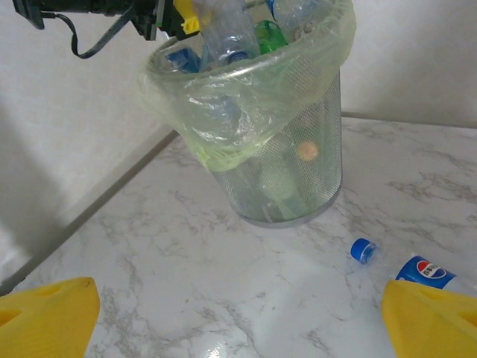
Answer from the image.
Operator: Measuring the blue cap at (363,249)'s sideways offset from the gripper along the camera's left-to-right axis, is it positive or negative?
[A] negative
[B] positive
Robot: B
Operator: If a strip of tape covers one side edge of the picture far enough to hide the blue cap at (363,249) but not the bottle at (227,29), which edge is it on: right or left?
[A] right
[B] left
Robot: A
